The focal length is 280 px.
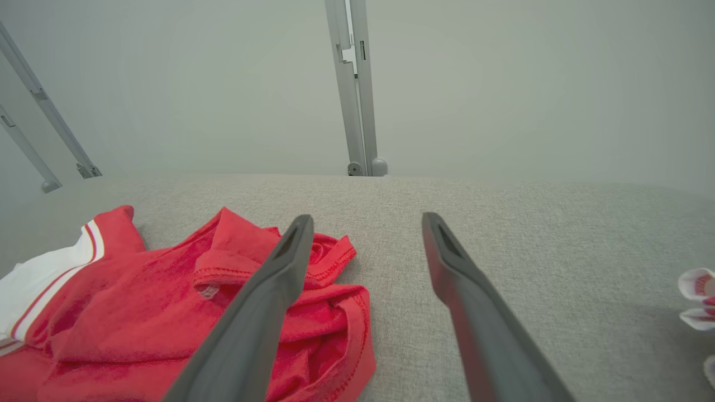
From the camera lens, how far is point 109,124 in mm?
827

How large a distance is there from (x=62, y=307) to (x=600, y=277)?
0.38 m

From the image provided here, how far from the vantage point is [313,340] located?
0.16m

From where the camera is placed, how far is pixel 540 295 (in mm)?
195

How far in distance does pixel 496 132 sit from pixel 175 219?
1.967 ft

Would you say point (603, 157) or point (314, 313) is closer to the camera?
point (314, 313)

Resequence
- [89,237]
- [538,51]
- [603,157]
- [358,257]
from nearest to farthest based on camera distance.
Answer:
[358,257], [89,237], [538,51], [603,157]

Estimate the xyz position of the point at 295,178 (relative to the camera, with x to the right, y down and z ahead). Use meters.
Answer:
(-0.091, -0.031, 0.403)

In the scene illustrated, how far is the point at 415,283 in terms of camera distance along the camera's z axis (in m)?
0.21

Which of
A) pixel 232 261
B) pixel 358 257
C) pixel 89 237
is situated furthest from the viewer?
pixel 89 237

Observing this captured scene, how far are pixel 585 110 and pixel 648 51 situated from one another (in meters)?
0.13

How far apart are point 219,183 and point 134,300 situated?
268 millimetres

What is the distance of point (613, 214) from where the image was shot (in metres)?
0.26

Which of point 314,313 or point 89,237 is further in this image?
point 89,237

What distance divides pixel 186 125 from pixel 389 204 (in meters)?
0.71

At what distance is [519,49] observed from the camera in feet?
1.61

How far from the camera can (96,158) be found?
936 mm

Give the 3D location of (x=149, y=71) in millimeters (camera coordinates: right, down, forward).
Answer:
(-534, -330, 688)

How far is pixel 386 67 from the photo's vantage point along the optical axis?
56.7cm

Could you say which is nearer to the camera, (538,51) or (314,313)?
(314,313)

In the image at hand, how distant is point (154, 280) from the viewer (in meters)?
0.17

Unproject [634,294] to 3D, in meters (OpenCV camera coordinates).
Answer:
(0.197, 0.067, 0.188)

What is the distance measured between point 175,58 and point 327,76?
1.271ft
